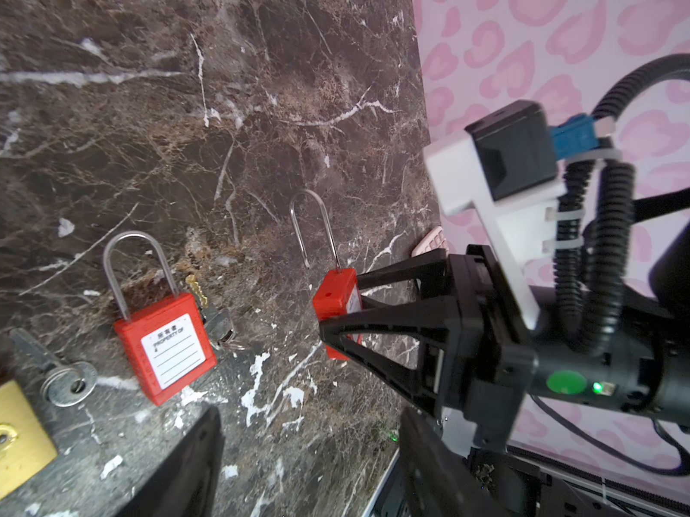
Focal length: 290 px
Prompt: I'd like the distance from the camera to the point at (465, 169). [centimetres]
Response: 12.9 centimetres.

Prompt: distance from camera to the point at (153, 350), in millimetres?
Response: 141 millimetres.

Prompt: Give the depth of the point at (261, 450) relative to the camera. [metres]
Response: 0.221 metres.

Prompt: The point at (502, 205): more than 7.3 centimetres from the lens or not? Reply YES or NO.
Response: YES.

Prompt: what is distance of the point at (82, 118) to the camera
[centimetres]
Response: 13.2 centimetres.

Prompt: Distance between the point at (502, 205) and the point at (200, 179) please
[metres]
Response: 0.173 metres.

